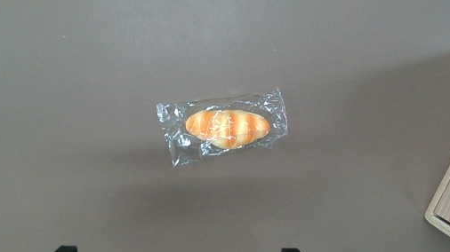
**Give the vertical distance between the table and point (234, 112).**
17 mm

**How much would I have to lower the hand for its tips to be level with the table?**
393 mm

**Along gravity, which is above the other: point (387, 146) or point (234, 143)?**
point (234, 143)

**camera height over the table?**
548 mm

